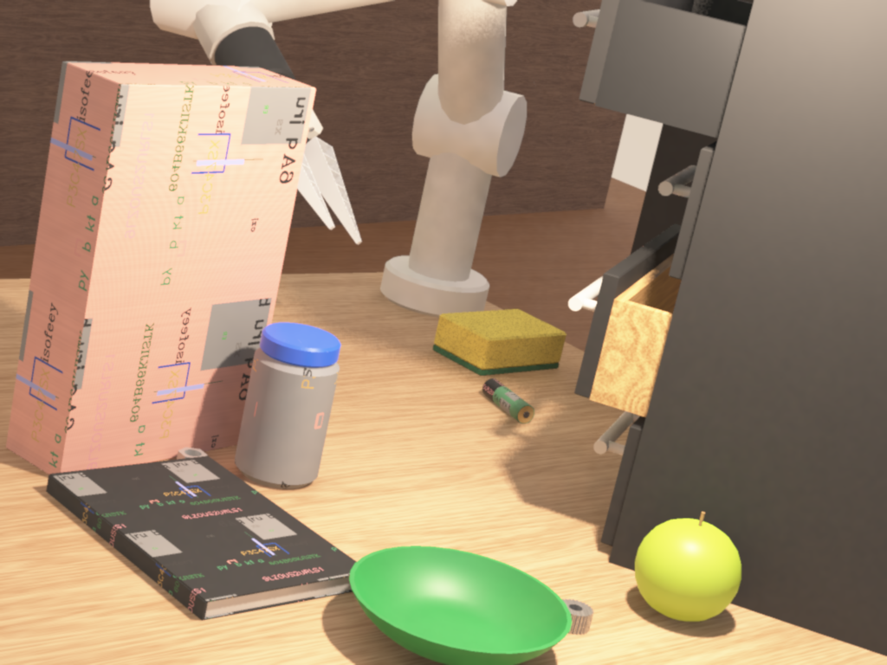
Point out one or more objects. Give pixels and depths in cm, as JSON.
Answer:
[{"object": "bowl", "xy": [458, 605], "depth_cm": 116.5}, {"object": "box", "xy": [154, 260], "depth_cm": 122.9}]

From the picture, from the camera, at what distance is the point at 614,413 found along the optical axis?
1.641m

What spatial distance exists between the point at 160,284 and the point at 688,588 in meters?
0.427

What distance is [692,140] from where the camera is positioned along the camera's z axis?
214.2cm

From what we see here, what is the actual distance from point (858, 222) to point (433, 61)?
15.667 feet

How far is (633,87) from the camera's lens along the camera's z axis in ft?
4.046

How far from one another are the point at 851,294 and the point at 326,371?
37.9 centimetres

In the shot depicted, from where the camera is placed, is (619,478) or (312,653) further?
(619,478)

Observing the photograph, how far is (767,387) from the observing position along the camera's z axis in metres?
1.232

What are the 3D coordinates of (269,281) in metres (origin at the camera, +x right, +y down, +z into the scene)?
(-0.132, -0.039, 1.330)

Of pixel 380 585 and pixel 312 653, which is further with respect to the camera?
pixel 380 585

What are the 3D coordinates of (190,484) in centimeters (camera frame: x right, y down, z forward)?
(-18.0, 10.8, 124.2)

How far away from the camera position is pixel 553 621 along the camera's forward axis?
3.714ft

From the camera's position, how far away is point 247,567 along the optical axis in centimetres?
113.3

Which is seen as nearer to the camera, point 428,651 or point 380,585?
point 428,651

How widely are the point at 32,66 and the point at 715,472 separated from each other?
3.720m

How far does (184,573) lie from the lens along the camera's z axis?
110.6 cm

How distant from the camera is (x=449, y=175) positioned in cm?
180.1
